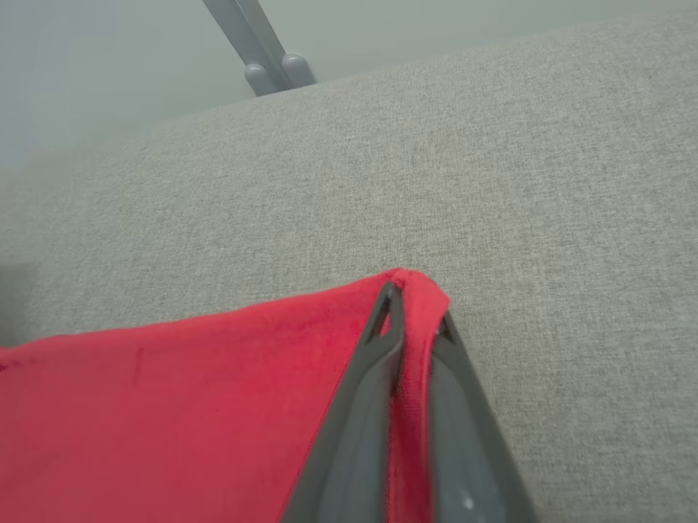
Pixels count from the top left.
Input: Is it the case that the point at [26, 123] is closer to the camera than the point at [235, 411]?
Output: no
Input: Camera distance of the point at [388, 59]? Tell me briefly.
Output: It's roughly 54.8 cm from the lens.
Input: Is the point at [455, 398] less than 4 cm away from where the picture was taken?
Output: no
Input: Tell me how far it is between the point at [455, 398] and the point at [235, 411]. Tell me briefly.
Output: It's about 11.6 cm.
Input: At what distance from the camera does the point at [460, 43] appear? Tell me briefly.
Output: Looks like 50.8 cm.
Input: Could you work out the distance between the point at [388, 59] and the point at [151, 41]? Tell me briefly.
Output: That's roughly 36.6 cm.
